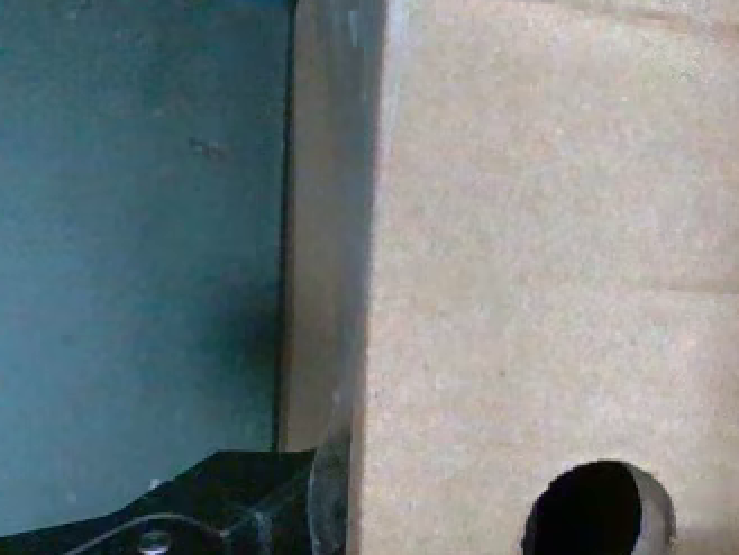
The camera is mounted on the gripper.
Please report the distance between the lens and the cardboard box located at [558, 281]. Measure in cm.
The cardboard box located at [558, 281] sits about 11.5 cm away.
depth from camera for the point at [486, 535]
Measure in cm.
Close to 11.3 cm.
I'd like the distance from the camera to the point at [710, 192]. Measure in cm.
Depth: 11.7 cm.
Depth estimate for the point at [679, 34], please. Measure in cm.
The camera is 11.6 cm from the point at [679, 34].
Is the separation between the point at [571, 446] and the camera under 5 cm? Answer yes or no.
no
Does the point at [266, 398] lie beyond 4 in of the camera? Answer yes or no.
yes
